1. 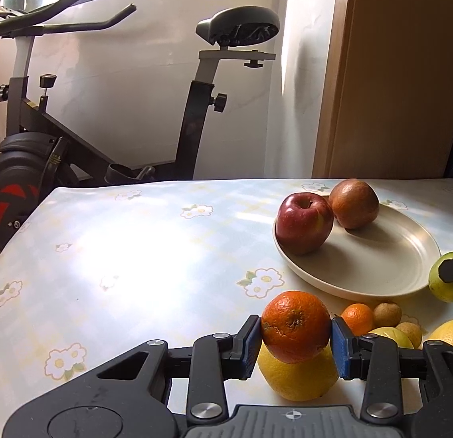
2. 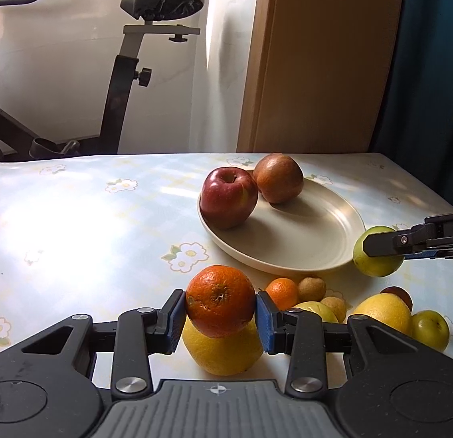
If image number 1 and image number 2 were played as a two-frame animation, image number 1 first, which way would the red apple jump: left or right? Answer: left
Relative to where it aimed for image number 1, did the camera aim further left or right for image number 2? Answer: right
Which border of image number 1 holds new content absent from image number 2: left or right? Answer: left
